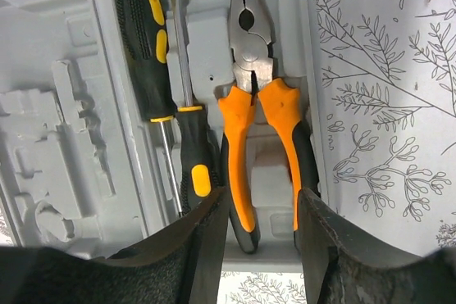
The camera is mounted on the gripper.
Prompt: When the screwdriver at (x=139, y=10) is spotted after the pliers at (x=248, y=22) during a straight side-to-side glance across the photo, toward which side, left or right, is the glance moving?
Response: Left.

Prompt: If I'm looking into the lens and want the pliers at (x=248, y=22) moved next to the screwdriver at (x=139, y=10), do I move it to my left or right?
Response: Right.

